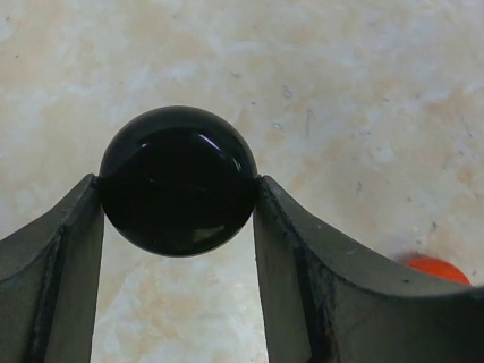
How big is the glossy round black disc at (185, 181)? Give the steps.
True span ≈ 4.6 cm
Opposite edges: (99, 181), (255, 181)
Apparent span = 255 − 99 = 156 px
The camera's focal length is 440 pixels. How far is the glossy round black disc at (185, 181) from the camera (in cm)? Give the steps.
Depth = focal length × true span ÷ apparent span = 440 × 4.6 ÷ 156 = 13.0 cm
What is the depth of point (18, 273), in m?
0.07
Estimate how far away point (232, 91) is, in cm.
31.5
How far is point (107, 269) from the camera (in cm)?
30.3
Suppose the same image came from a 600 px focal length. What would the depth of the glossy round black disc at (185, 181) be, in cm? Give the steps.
Depth = focal length × true span ÷ apparent span = 600 × 4.6 ÷ 156 = 17.7 cm
